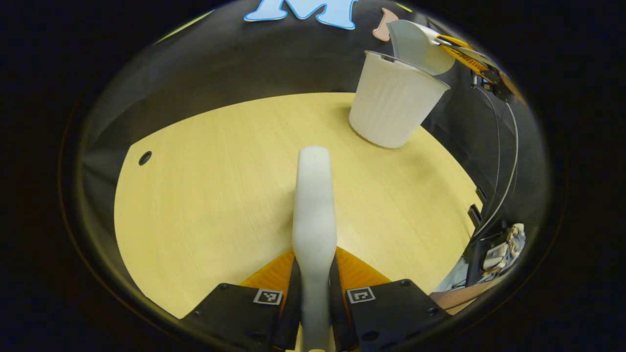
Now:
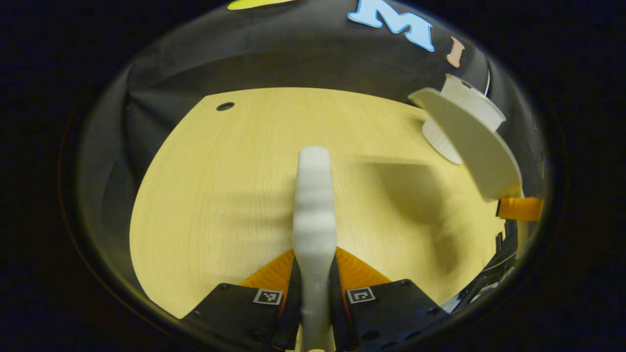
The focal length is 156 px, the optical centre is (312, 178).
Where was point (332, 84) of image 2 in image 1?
[241, 97]
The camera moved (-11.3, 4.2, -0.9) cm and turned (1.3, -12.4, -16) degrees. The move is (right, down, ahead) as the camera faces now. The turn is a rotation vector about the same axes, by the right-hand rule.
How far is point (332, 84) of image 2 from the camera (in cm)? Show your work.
In image 1: (241, 97)
Lens distortion: too large to triangulate
Estimated depth ≈ 43.4 cm
